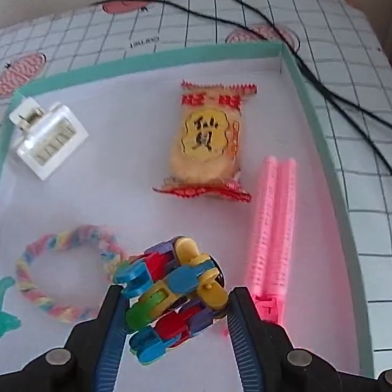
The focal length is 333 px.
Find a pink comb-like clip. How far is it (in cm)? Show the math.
Position in the image: (271, 226)
Endpoints: (251, 236), (292, 242)
Apparent size = sqrt((292 - 251)^2 + (242 - 236)^2) = 41 px
Physical size: about 2.2 cm
Distance = focal length * physical size / apparent size = 333 * 2.2 / 41 = 17.9 cm
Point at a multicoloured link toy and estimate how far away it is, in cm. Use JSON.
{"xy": [174, 291], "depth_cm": 11.0}
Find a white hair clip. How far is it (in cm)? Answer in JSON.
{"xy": [47, 140], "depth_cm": 22.3}
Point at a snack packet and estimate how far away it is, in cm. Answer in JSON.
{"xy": [206, 151], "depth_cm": 19.3}
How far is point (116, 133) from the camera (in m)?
0.245
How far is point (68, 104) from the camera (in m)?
0.270
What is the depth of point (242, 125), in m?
0.229
